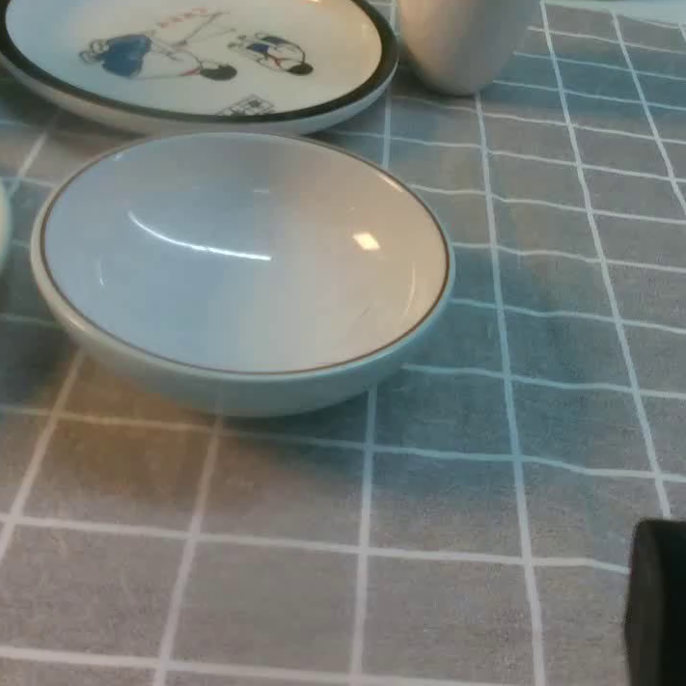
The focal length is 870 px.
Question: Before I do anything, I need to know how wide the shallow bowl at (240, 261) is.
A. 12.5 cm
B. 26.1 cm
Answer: A.

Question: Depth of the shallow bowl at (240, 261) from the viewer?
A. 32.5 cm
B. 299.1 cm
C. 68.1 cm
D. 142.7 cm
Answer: A.

